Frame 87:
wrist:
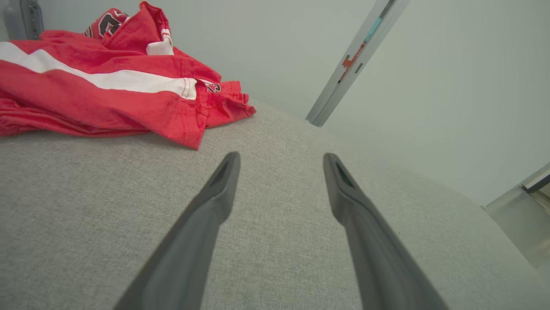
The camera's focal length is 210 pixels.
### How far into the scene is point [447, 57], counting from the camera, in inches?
25.2

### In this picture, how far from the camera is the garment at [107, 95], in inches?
8.2

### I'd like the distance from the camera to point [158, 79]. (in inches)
10.3

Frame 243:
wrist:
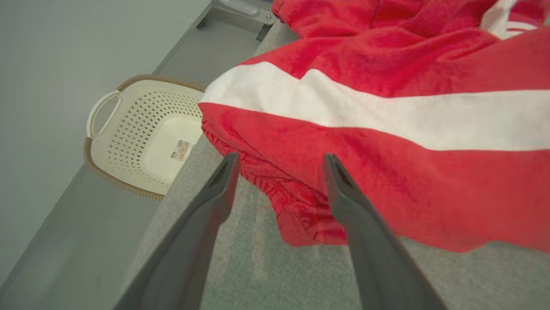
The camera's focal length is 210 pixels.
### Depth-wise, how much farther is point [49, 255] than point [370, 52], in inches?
15.0

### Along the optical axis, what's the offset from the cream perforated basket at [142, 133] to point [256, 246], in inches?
-16.1

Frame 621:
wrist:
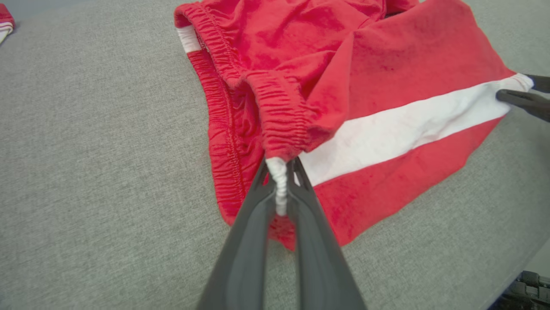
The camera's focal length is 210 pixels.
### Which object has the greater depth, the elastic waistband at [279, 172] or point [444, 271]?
point [444, 271]

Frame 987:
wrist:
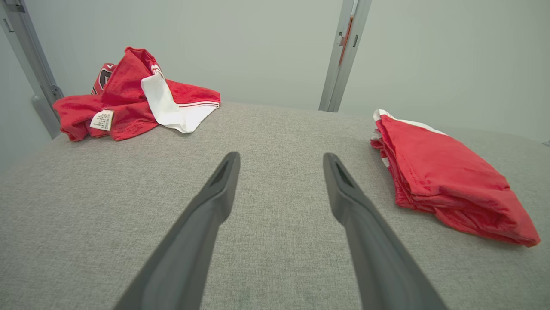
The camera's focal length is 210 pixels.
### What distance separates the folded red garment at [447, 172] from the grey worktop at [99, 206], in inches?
15.0

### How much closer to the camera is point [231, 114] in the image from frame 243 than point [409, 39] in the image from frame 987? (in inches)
19.3

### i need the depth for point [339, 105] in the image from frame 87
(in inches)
29.9

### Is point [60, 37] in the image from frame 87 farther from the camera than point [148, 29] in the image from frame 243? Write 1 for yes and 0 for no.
0

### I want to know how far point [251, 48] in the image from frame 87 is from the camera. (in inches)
26.2

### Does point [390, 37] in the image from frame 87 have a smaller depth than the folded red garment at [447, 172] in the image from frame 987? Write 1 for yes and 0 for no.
0

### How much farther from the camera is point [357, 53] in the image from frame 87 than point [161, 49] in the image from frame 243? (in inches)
4.5

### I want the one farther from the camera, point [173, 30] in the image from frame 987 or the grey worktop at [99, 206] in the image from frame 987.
point [173, 30] in the image from frame 987

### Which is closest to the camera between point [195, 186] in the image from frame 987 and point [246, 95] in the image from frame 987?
point [195, 186] in the image from frame 987

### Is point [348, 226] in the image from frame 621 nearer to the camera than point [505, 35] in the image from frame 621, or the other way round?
point [348, 226] in the image from frame 621

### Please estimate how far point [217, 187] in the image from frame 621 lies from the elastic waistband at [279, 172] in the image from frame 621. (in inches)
2.3

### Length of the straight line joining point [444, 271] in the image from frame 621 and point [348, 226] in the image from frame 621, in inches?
2.7

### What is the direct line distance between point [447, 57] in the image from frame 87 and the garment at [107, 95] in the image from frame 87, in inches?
34.1

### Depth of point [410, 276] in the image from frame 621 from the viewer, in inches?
5.0

